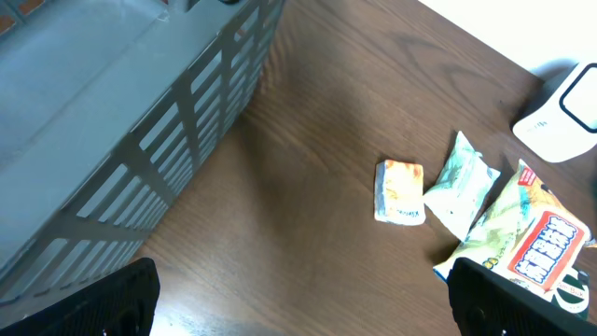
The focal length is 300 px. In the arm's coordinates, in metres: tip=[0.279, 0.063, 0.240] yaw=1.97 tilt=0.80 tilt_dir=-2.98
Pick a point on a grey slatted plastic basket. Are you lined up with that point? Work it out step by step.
Grey slatted plastic basket: pixel (185, 108)
Going straight down, the gripper lands at: (244, 270)
Gap right in the picture ≈ -0.047 m
Gap up in the picture ≈ 0.075 m
Picture right, in the arm's axes = (cos(yaw), sin(yaw)) = (cos(1.97), sin(1.97)) = (-0.389, 0.921)
Picture up, in the arm's axes = (-sin(yaw), cos(yaw)) = (-0.921, -0.389)
Move = gap right * picture right + gap up * picture up = -0.047 * (-0.389, 0.921) + 0.075 * (-0.921, -0.389) = (-0.051, -0.072) m
Goal = tip + move = (0.279, 0.063) + (-0.051, -0.072) = (0.228, -0.009) m
Distance to move = sqrt((-0.051)^2 + (-0.072)^2) = 0.088 m
Lined up (within 0.02 m)? 0.088 >= 0.02, so no
